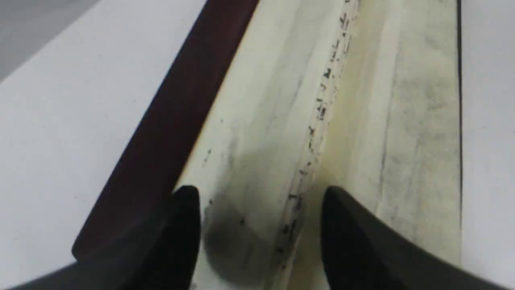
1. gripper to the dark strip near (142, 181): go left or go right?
Left
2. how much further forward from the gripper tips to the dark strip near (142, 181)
22 millimeters
